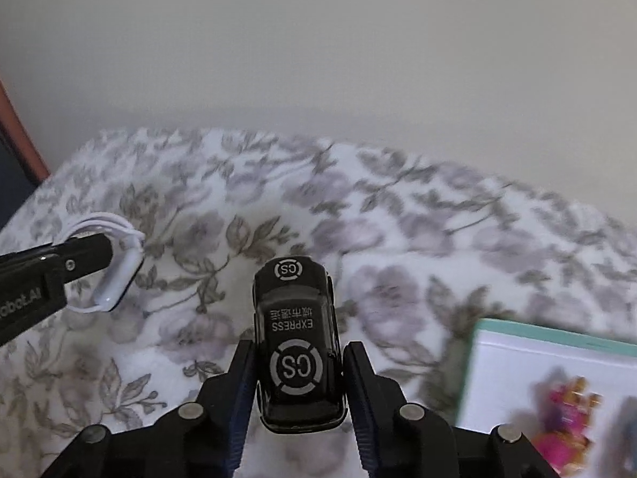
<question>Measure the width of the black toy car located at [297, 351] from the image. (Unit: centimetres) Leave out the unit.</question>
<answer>2.9</answer>
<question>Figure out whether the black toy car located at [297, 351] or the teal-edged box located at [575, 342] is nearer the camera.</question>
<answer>black toy car</answer>
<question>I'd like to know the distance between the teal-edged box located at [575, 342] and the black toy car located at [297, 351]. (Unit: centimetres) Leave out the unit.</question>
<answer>22.3</answer>
